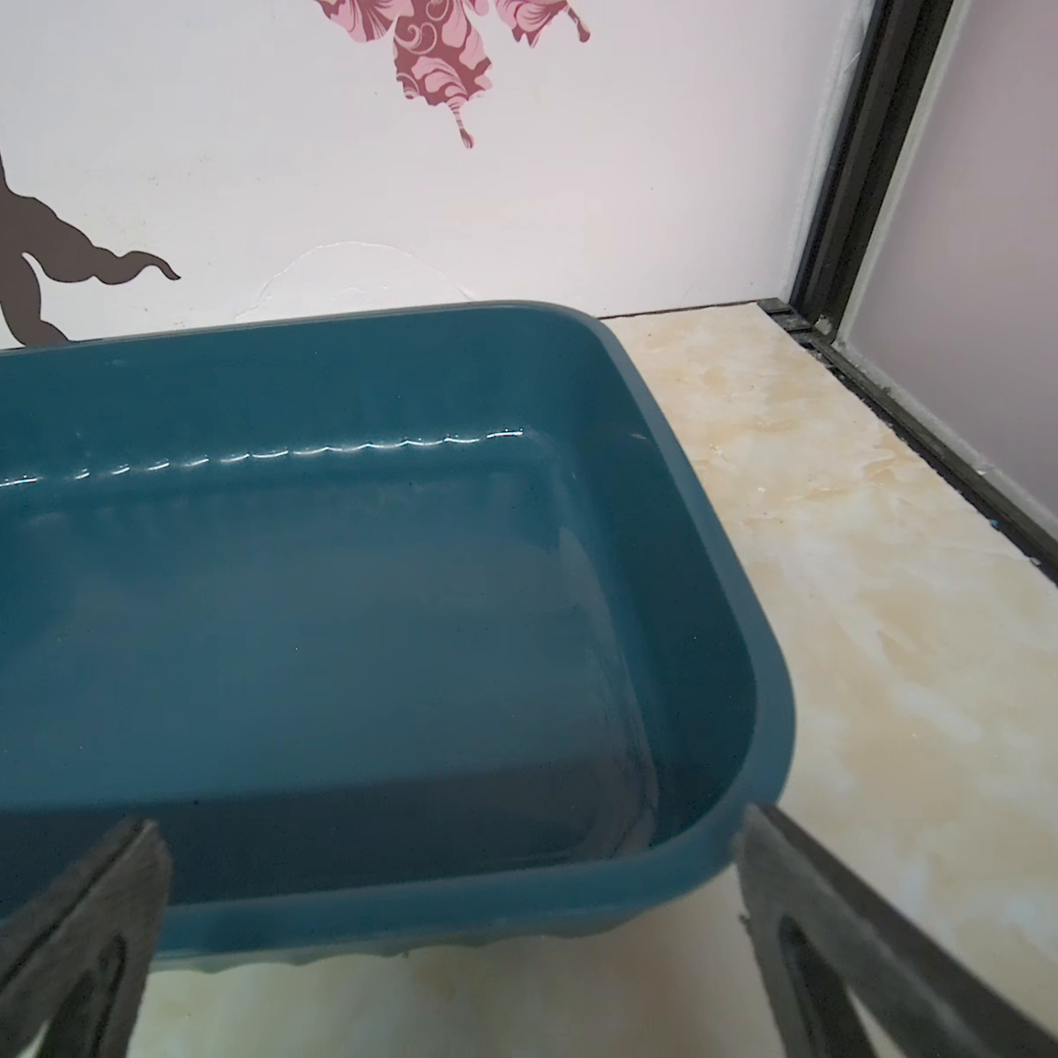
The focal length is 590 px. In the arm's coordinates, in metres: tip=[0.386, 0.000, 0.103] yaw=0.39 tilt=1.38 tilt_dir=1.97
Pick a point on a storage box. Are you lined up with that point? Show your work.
Storage box: at (265, 640)
Where the gripper would land, going straight down: (485, 1031)
Gap right in the picture ≈ -0.084 m
Gap up in the picture ≈ 0.117 m
Picture right, in the arm's axes = (cos(yaw), sin(yaw)) = (cos(0.39), sin(0.39)) = (0.925, 0.380)
Picture up, in the arm's axes = (-sin(yaw), cos(yaw)) = (-0.380, 0.925)
Move = gap right × picture right + gap up × picture up = -0.084 × (0.925, 0.380) + 0.117 × (-0.380, 0.925) = (-0.122, 0.076) m
New position = tip + move = (0.386, 0.000) + (-0.122, 0.076) = (0.264, 0.076) m
Distance to move = √((-0.122)² + 0.076²) = 0.144 m
Lined up (within 0.02 m)? 0.144 ≥ 0.02, so no
